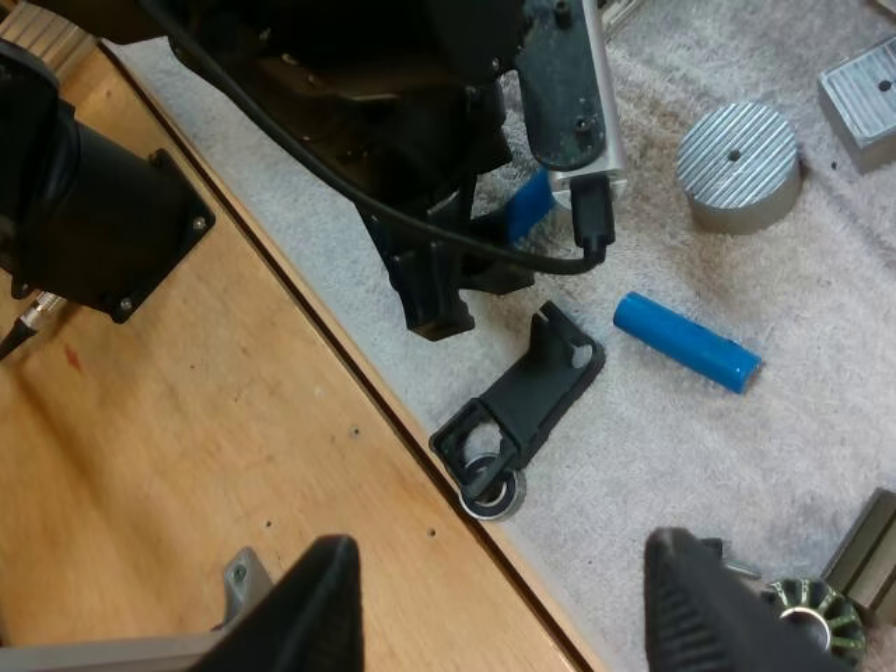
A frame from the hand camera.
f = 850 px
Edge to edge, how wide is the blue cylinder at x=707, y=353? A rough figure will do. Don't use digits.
Eighteen millimetres.
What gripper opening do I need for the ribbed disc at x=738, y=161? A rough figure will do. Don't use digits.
Forty-eight millimetres.
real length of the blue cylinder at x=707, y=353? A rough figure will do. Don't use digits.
Sixty-four millimetres.
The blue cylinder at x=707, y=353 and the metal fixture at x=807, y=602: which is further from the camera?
The blue cylinder.
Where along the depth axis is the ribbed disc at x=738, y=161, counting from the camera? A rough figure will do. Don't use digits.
Three hundred sixty-six millimetres.
